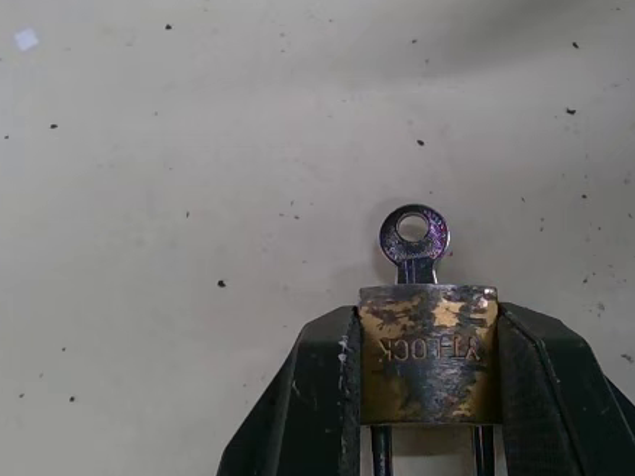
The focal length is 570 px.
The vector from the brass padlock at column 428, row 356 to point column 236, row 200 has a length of 56 mm.
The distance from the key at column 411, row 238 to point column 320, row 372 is 45 mm.
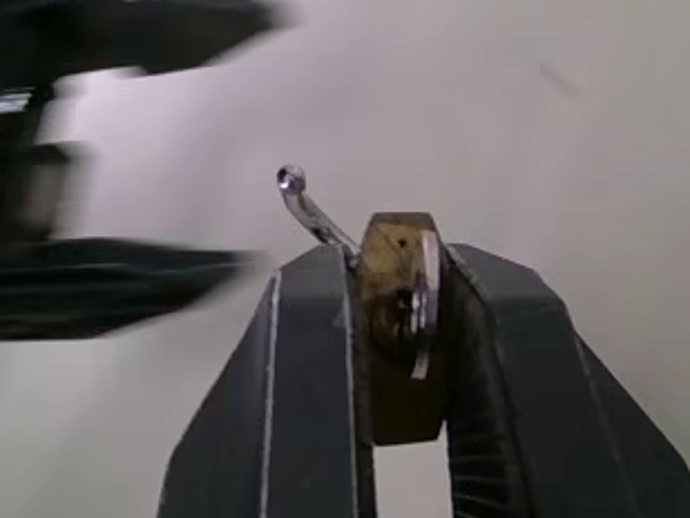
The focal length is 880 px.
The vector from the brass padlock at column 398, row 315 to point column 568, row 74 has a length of 121 mm.
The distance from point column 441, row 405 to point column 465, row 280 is 13 mm.
